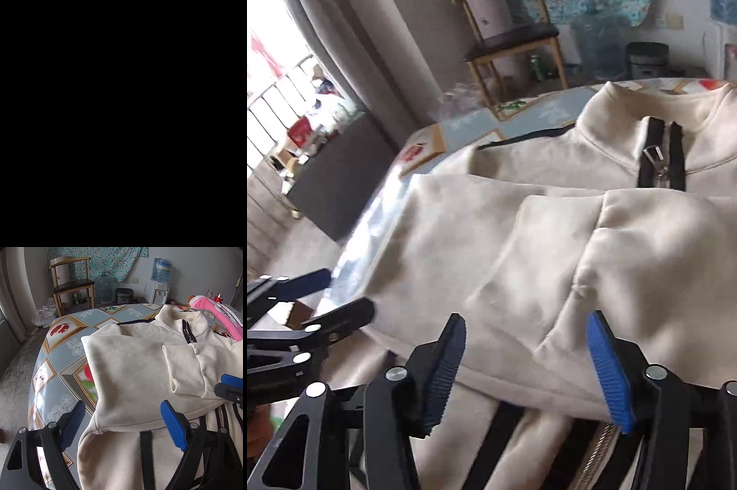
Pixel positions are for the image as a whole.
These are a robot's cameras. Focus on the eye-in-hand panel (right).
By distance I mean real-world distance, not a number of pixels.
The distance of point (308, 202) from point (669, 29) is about 210 cm.
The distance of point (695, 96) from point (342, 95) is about 149 cm.
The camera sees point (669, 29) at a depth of 96 cm.
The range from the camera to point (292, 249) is 153 cm.
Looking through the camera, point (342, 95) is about 115 cm away.
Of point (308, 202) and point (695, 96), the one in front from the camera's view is point (695, 96).
